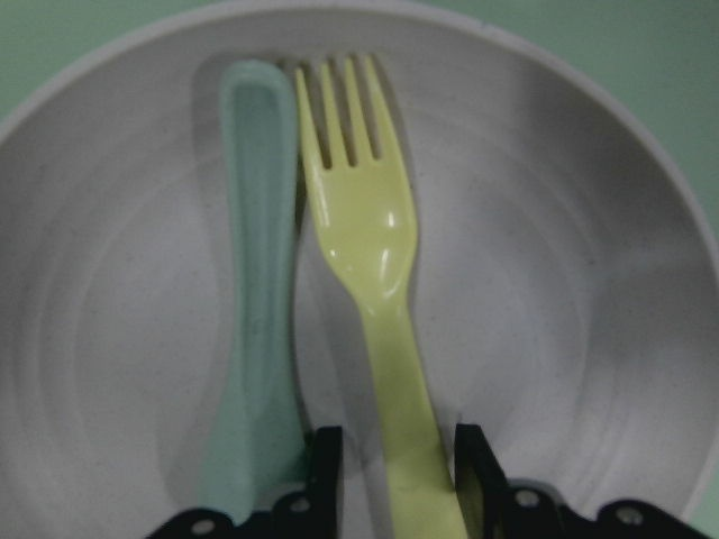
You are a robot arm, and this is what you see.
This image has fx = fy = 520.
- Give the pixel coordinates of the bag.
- Not visible.
- Can you see the grey-green spoon? Return a boolean.
- True
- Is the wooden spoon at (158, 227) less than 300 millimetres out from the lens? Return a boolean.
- No wooden spoon in view.
